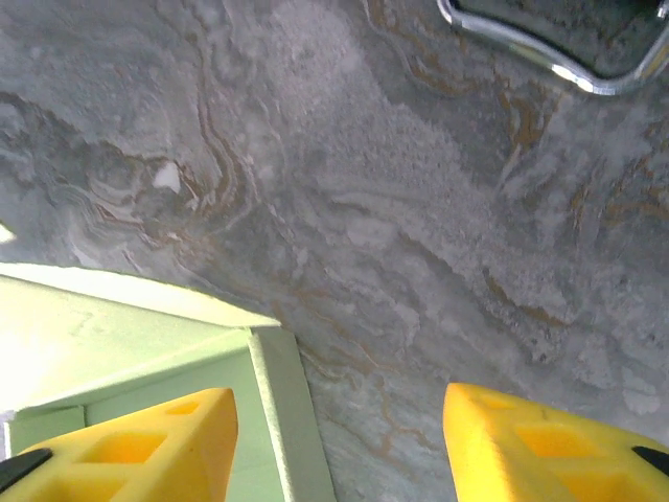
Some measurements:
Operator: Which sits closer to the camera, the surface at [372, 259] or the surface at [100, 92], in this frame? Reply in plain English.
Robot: The closer one is the surface at [372, 259].
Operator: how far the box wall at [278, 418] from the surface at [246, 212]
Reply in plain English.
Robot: ~4.4 inches
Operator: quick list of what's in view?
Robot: Yellow gripper fingers, pale green box-like object, shiny metal-rimmed object, marbled grey surface
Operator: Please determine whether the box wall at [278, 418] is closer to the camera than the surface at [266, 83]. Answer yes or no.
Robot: yes
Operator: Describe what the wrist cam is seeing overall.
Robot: The camera looks down on a grey, stone-patterned surface with brown veining. A pale green box-like object is at the lower left, and part of something with a shiny metal rim shows at the top right. Two yellow gripper fingers come in from the bottom edge.
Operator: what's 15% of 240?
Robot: 36
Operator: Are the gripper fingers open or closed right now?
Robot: They're open, with a clear gap between them.
